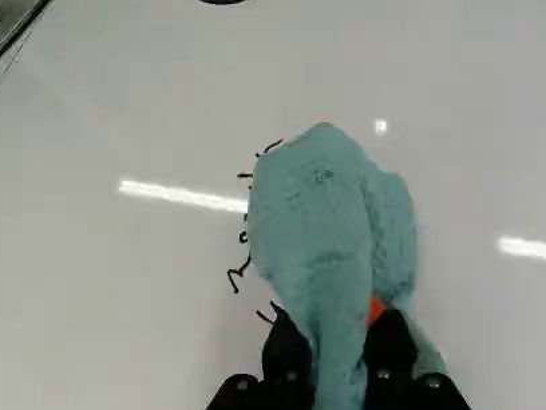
Operator: I need the actual distance from the green towel at (319, 227) to the surface at (237, 291), not the on-screen one. I need it in cm. Just the number.
Robot: 9.3
Operator: please estimate depth for the green towel at (319, 227)
I need it in cm. Just the number.
Robot: 14.0
Operator: Camera distance of the surface at (237, 291)? I need it in cm. Just the number.
Robot: 20.9
Operator: Checking: how far is the surface at (7, 221) from my camera right now? I need it in cm. Just the number.
Robot: 26.5
Operator: Distance of the surface at (177, 328) from the lens? I need it in cm. Just the number.
Robot: 20.4
